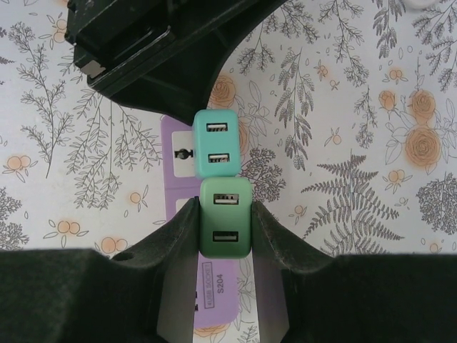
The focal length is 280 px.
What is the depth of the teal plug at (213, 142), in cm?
16.2
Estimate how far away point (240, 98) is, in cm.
24.5
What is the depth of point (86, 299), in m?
0.035
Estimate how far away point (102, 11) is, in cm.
10.4
